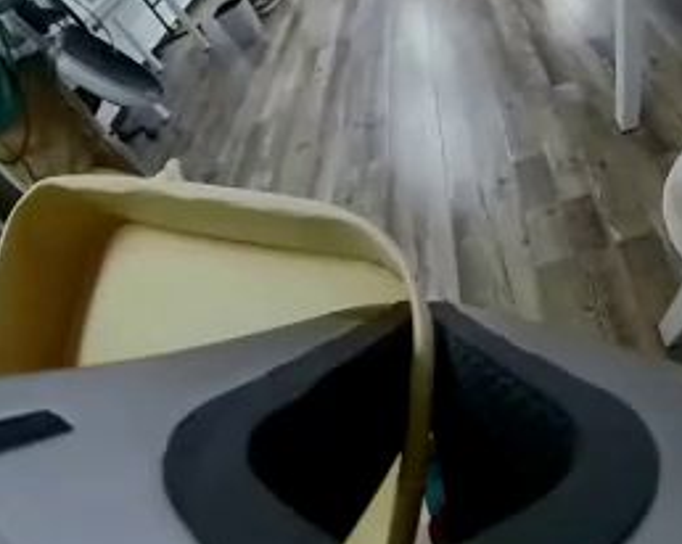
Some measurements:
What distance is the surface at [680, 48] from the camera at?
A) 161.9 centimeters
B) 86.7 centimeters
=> B) 86.7 centimeters
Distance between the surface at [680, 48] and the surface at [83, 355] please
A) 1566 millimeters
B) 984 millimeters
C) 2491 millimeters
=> A) 1566 millimeters
